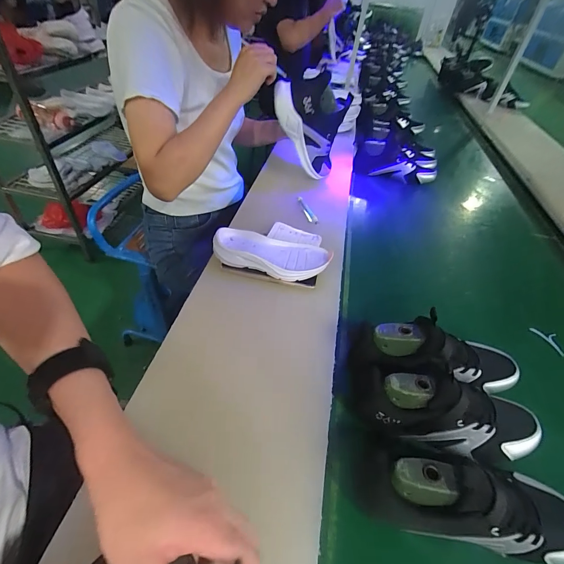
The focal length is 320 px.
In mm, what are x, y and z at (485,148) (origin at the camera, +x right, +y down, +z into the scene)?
(793, -520, 1236)

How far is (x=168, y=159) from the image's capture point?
54.0 cm

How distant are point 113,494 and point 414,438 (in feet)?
1.135

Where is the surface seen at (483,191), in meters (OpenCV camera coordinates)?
(0.620, -0.279, 0.976)

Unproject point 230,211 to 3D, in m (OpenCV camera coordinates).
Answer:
(-0.134, -0.182, 0.822)

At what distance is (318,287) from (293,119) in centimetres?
36.2

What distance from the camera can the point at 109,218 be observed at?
5.481 ft

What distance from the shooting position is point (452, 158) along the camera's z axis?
111.9cm

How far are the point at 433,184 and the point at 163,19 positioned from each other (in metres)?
0.790

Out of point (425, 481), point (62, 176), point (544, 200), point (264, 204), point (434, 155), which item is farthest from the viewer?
point (62, 176)

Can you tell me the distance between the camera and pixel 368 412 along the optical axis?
406mm

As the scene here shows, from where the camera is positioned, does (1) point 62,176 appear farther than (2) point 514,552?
Yes

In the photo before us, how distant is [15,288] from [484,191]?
44.71 inches

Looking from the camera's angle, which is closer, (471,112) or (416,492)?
(416,492)

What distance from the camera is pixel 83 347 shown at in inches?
10.44

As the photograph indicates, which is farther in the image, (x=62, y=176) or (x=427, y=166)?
(x=62, y=176)

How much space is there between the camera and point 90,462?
0.216 metres

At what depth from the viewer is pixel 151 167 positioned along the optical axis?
21.42 inches

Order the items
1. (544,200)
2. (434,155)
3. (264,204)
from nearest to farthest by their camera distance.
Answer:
(264,204), (544,200), (434,155)

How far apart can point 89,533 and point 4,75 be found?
135.2 centimetres

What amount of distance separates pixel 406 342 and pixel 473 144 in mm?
1181

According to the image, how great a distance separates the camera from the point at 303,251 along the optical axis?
1.872 ft

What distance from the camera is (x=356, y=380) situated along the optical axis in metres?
0.432
